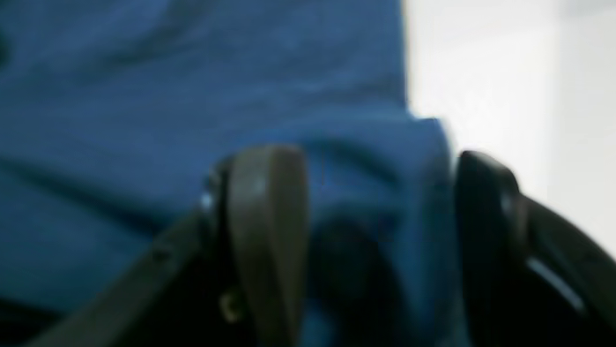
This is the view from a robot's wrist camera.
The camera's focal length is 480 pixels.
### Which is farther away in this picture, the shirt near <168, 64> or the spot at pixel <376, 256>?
the shirt near <168, 64>

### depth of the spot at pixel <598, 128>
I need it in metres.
0.182 m

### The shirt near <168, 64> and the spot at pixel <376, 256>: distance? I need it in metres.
0.095 m

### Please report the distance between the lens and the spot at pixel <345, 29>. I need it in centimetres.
19.3 cm

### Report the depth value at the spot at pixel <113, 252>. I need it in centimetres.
14.7 cm

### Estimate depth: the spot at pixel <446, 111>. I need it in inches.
7.2 in

